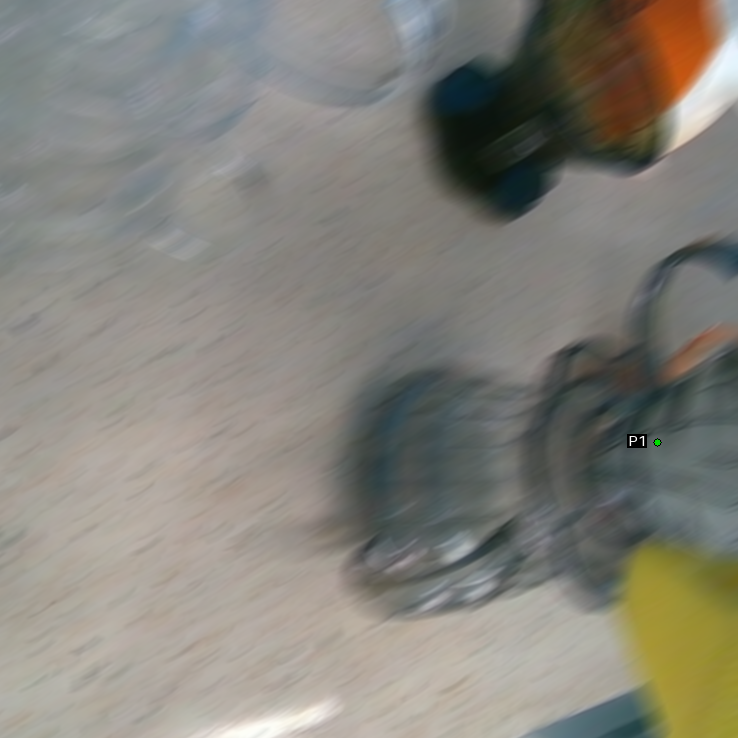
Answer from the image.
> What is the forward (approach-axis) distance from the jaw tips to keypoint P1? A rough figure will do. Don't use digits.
nine centimetres
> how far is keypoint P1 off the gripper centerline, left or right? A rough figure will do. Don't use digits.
right: ten centimetres
